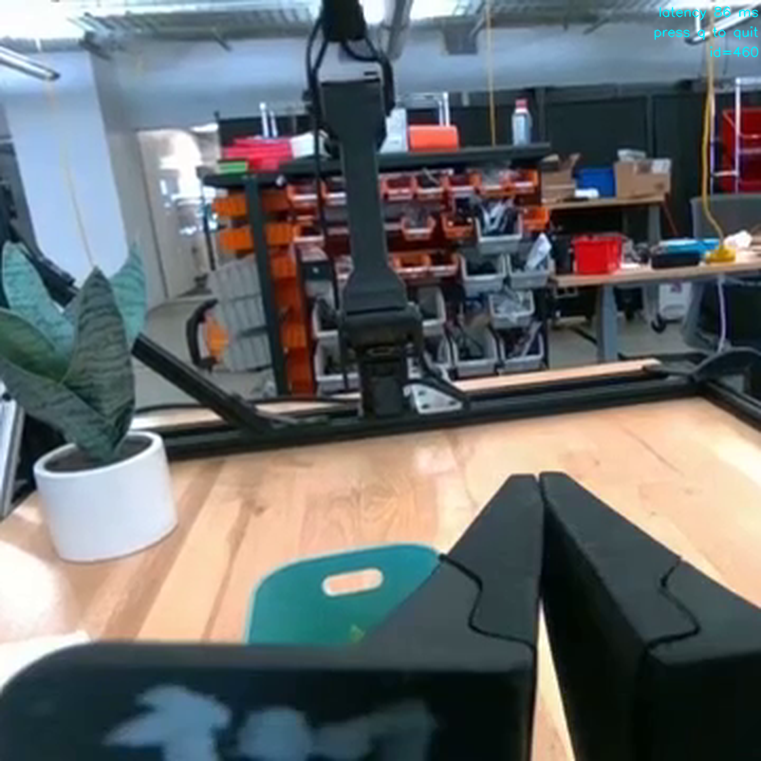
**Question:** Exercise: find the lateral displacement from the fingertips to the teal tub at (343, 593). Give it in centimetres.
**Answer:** 8.6 cm to the left

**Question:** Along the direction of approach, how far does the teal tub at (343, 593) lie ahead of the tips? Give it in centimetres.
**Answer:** ~24.4 cm

